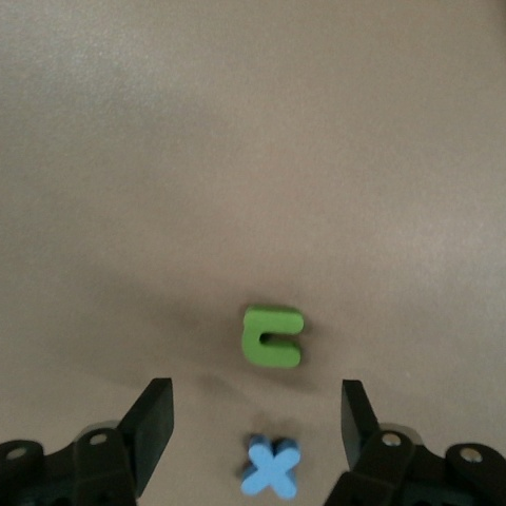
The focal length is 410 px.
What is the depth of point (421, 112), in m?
0.158
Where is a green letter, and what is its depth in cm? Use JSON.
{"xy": [254, 338], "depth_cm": 16.4}
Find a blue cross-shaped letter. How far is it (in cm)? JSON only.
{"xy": [271, 468], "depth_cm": 17.3}
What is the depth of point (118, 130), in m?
0.157
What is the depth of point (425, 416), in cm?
17.9
